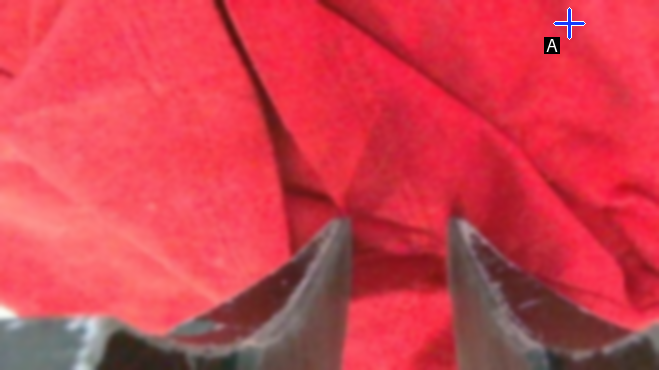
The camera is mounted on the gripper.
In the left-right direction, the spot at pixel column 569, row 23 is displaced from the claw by 0.045 metres to the right.
